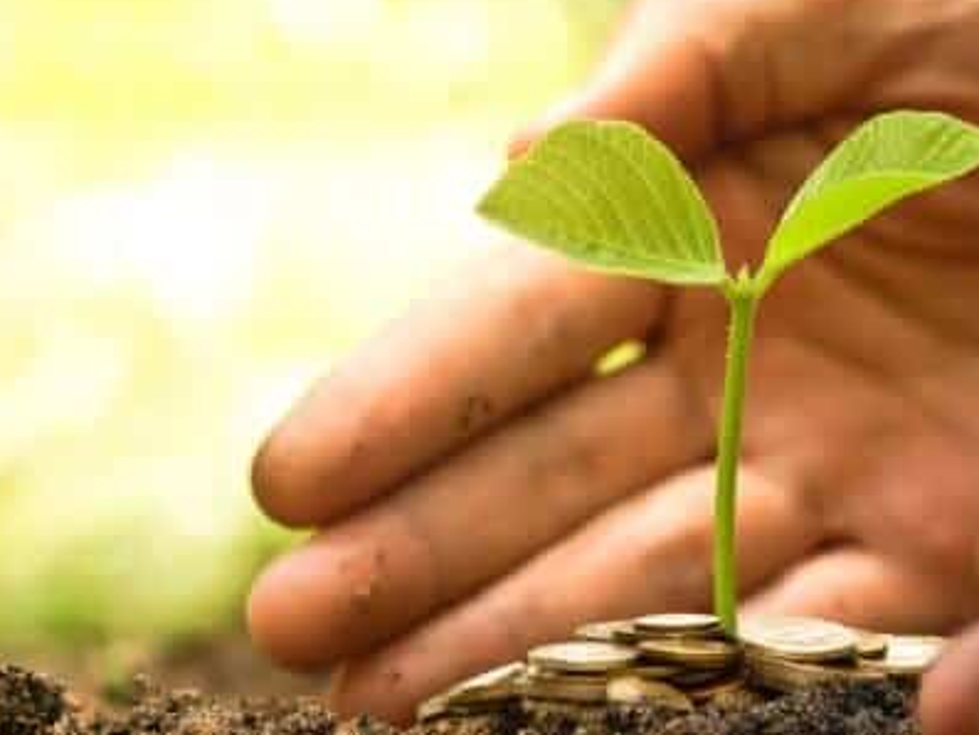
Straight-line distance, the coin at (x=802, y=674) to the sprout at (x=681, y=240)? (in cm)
Approx. 6.5 cm.
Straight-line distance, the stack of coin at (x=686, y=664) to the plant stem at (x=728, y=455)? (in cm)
Approx. 3.1 cm.
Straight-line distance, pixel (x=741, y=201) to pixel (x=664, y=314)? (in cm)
Approx. 2.6 cm.
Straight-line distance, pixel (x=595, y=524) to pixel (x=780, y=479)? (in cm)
Approx. 3.5 cm.
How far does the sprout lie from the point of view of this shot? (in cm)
Approx. 45.1 cm.
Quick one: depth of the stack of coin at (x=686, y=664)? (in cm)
Approx. 45.8 cm.
